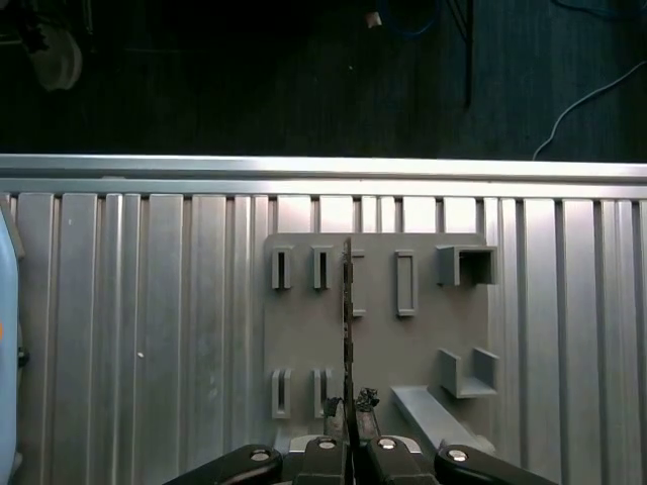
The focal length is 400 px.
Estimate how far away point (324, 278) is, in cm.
35.5
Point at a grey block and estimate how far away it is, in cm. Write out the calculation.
Location: (472, 272)
Opposite edges: (439, 265), (495, 265)
Size in the image = 495 - 439 = 56 px
True size ≈ 4.7 cm
Distance from the camera = focal length · true size / size in the image = 400 · 4.7 / 56 = 33.6 cm
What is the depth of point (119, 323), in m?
0.361
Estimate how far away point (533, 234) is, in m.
0.386
